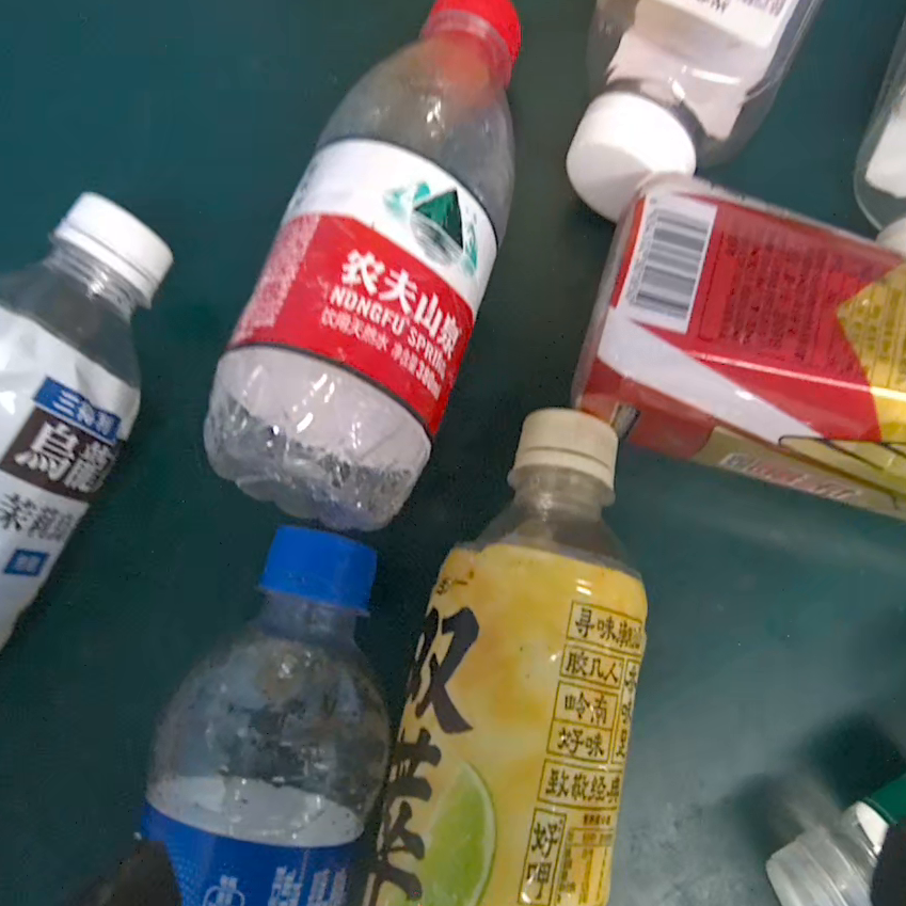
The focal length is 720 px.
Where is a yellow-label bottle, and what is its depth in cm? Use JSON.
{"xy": [499, 747], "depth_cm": 16.6}
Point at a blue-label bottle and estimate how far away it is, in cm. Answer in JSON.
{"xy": [254, 803], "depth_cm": 17.0}
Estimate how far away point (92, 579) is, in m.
0.237
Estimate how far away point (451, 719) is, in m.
0.171
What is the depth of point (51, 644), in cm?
23.3
